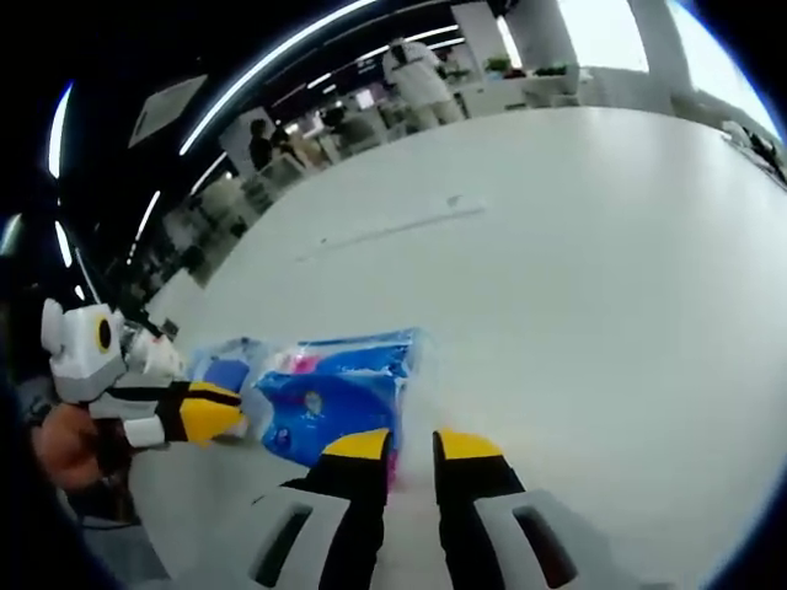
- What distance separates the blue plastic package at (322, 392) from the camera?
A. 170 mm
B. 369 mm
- A. 170 mm
